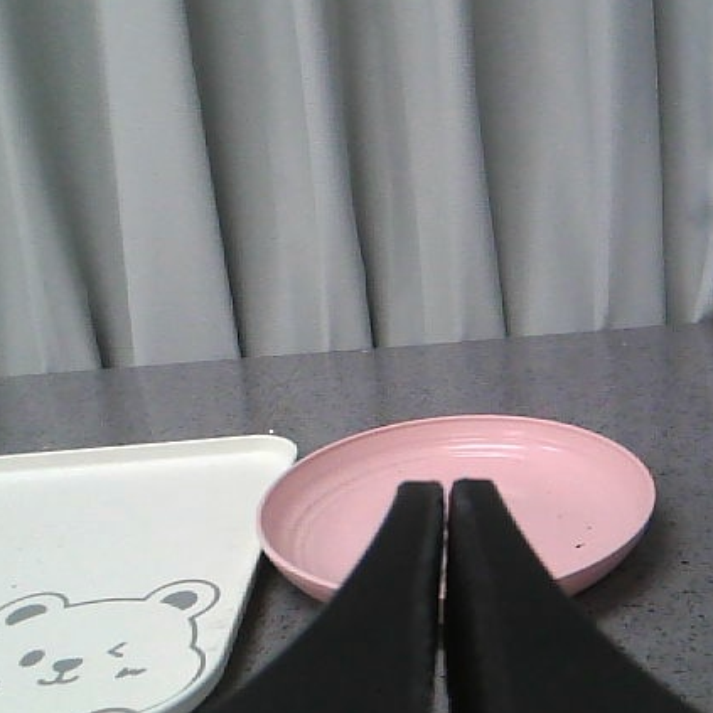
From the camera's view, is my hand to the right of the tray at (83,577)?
yep

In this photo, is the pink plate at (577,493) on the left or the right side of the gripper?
right

